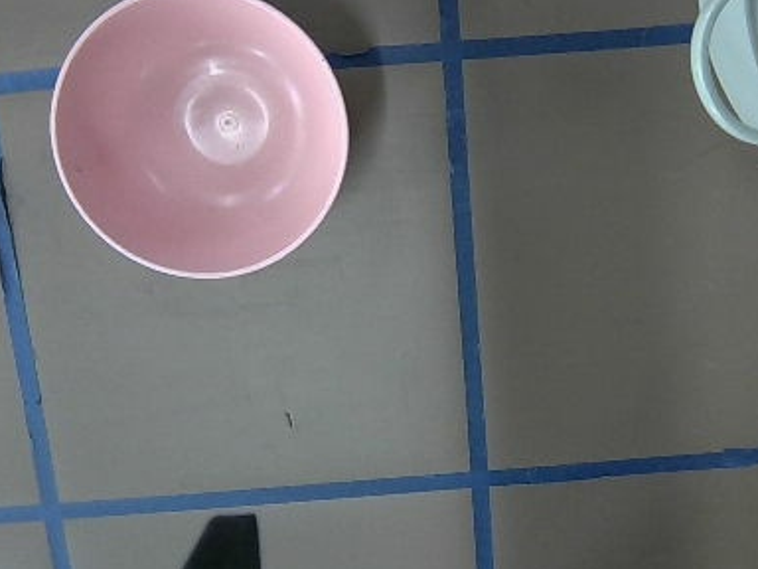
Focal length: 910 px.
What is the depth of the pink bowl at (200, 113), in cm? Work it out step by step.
True size: about 13.4 cm
Edge pixels: (52, 131), (346, 131)
Apparent size = 346 - 52 = 294 px
Distance = focal length * true size / apparent size = 910 * 13.4 / 294 = 41.5 cm
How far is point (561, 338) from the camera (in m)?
0.498
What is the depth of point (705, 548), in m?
0.526
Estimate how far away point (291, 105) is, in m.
0.458
